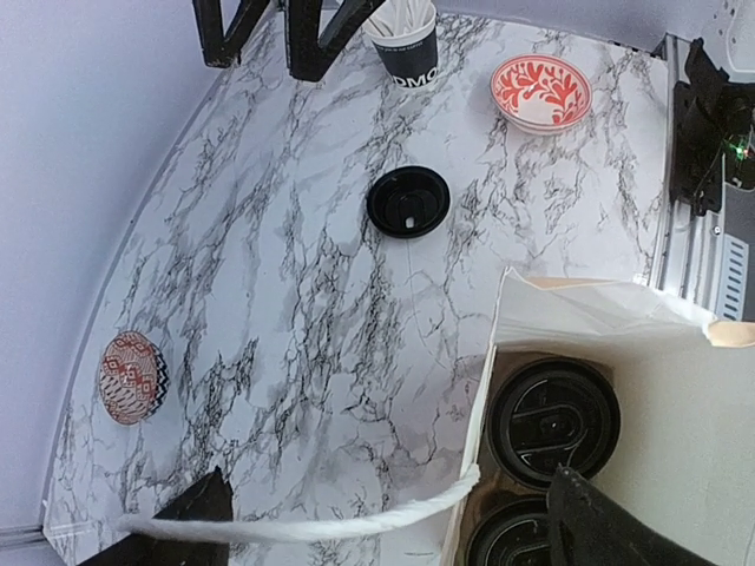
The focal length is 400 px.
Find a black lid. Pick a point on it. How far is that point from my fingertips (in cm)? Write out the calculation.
Where the fingertips would meet: pixel (388, 498), depth ≈ 9.3 cm
Black lid: pixel (409, 199), depth ≈ 42.9 cm
Forward = object depth − fingertip depth = 42.9 − 9.3 = 33.6 cm
Right of the fingertips ≈ 2.6 cm
Down from the fingertips ≈ -15.3 cm
Distance = √(forward² + right² + down²) = √(33.6² + 2.6² + (-15.3)²) = 37.0 cm
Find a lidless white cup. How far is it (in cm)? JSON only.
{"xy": [409, 53], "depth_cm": 40.9}
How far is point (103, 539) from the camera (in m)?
0.42
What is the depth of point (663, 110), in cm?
39.0
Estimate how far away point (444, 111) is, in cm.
46.4
